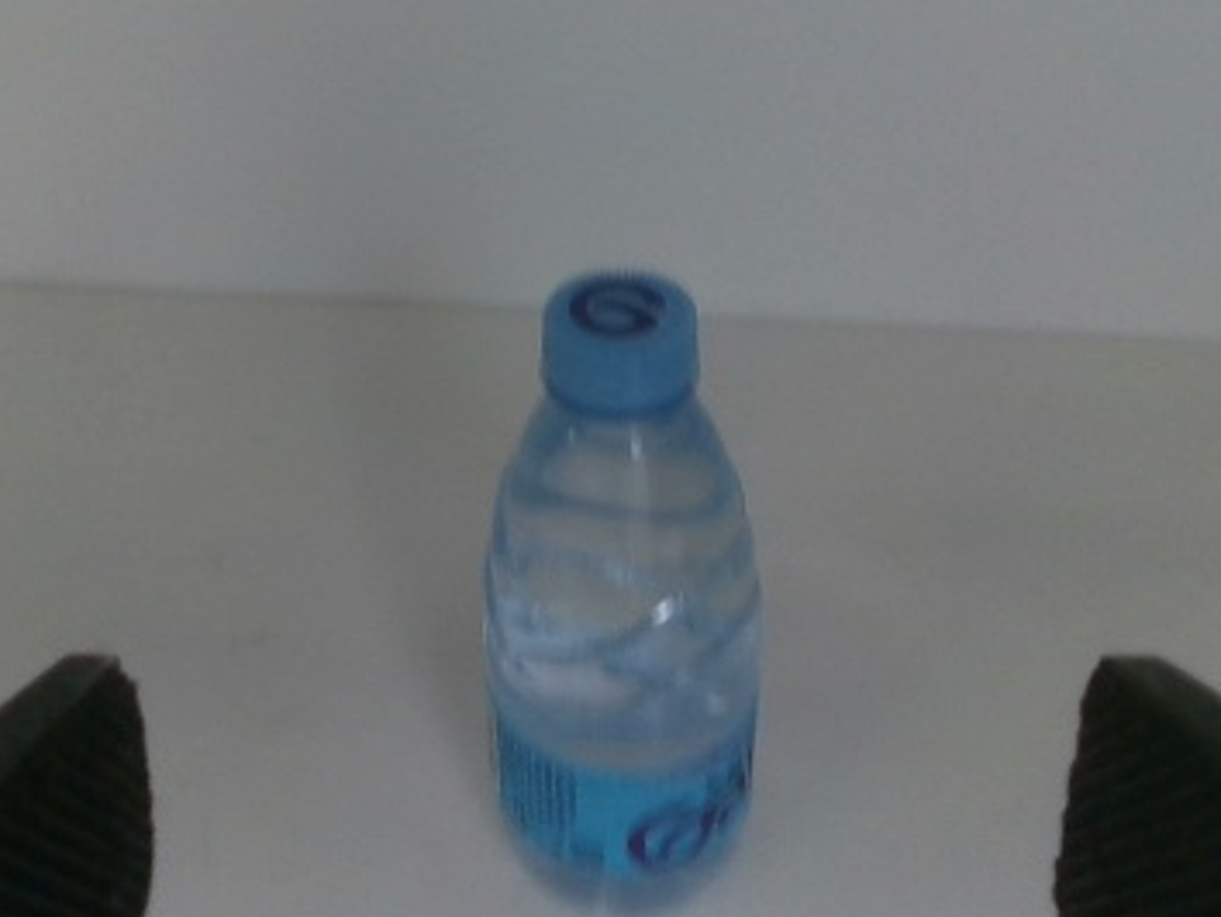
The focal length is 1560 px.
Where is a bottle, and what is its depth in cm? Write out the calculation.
Position in the image: (619, 563)
Endpoints: (488, 591), (757, 591)
Size in the image = 757 - 488 = 269 px
Real size ≈ 6.0 cm
Depth = focal length · real size / size in the image = 1560 · 6.0 / 269 = 34.8 cm
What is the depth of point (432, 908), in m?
0.393
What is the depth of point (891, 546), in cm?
49.0
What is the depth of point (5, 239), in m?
0.602
